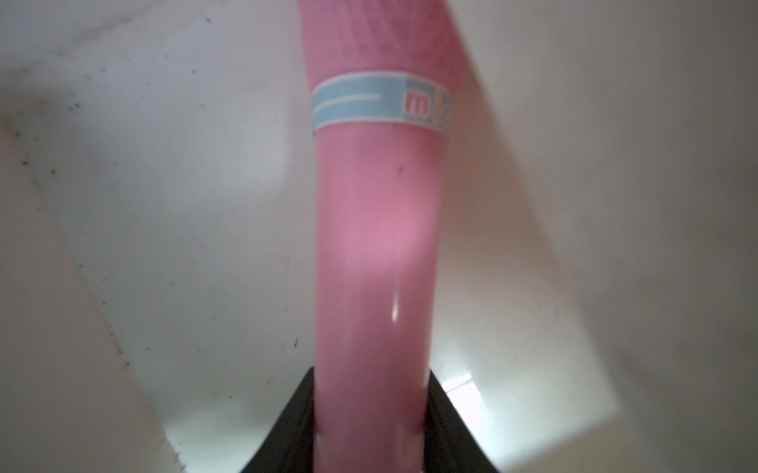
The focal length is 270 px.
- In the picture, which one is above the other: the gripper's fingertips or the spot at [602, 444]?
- The gripper's fingertips.
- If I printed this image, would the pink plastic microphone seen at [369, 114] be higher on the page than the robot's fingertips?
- Yes.
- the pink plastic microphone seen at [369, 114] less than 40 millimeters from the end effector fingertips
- No.
